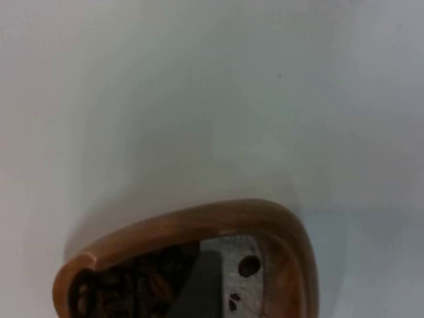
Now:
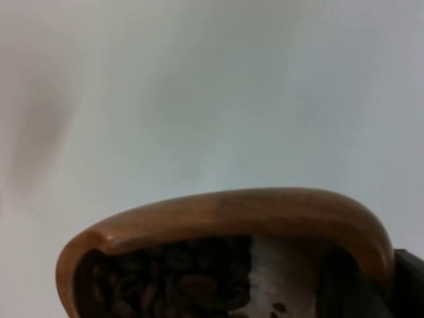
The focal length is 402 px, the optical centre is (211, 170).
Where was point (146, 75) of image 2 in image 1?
[33, 95]
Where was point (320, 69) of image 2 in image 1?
out of view
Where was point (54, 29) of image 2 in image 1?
out of view
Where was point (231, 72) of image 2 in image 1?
[225, 27]
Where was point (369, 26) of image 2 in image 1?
out of view
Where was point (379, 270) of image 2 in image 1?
on the gripper
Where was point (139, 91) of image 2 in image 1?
[31, 135]
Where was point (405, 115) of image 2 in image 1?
out of view
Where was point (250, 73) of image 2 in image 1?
[271, 16]
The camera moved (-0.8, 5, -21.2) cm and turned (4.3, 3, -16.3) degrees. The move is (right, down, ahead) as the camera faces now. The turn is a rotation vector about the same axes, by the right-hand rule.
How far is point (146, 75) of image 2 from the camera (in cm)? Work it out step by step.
In image 1: (33, 95)
Lens distortion: small
Without the rotation = (33, 95) rotated by (-4.3, -3, 16.3) degrees = (35, 74)
Parallax in x = 35 − 146 = -111 px
Pixels from centre = 35 − 211 = -176 px
Depth = (focal length × move right − pixels from centre × move ahead) ÷ parallax = (402 × (-0.8) − (-176) × (-21.2)) ÷ (-111) = (-321.6 − 3731.2) ÷ (-111) = -4052.8 ÷ (-111) = 36.5 cm
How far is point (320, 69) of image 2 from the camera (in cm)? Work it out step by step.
In image 1: out of view, so can't triangulate
Estimated depth ≈ 37.0 cm
